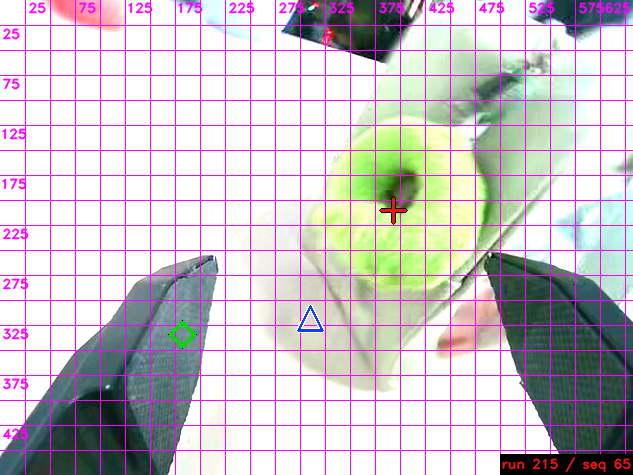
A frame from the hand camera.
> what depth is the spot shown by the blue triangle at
201 mm
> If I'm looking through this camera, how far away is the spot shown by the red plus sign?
130 mm
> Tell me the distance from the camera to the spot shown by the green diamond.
78 mm
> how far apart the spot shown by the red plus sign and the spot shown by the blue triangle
92 mm
